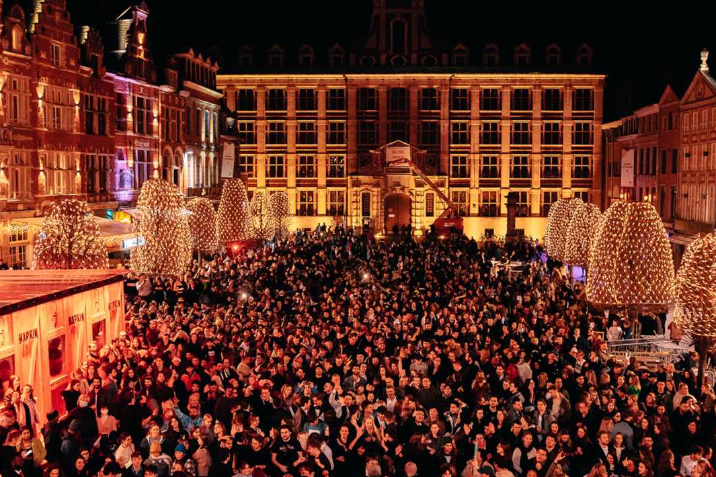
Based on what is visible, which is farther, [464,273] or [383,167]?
[383,167]

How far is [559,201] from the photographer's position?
1470 inches

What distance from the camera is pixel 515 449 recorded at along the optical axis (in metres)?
11.5

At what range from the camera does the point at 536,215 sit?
2548 inches

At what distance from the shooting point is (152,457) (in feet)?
36.4

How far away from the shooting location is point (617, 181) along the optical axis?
61.4 meters

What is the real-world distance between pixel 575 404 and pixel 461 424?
2.15 metres

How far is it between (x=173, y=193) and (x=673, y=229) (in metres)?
32.0

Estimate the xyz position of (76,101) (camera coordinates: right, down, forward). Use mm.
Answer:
(-12054, -5884, 38826)

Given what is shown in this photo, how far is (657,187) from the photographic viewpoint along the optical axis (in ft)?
167

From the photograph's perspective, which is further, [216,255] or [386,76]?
[386,76]

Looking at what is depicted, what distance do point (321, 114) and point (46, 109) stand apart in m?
31.2

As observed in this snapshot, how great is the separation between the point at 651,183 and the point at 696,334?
35913 mm

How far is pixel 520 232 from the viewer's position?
54.1m

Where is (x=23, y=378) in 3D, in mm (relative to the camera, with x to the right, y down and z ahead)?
(-6206, 2603, 16833)

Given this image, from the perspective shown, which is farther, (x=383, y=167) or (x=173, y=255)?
(x=383, y=167)

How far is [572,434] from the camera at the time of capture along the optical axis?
12.4 m

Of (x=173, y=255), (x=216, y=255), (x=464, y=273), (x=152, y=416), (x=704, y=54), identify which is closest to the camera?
(x=152, y=416)

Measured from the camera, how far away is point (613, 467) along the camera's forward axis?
11712 mm

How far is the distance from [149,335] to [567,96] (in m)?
49.6

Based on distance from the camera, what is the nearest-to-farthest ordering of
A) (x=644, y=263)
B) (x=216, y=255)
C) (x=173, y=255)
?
(x=644, y=263)
(x=173, y=255)
(x=216, y=255)

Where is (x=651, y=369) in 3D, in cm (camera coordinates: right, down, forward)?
(570, 255, 1763)

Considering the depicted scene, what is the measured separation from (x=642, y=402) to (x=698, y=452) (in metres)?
2.87
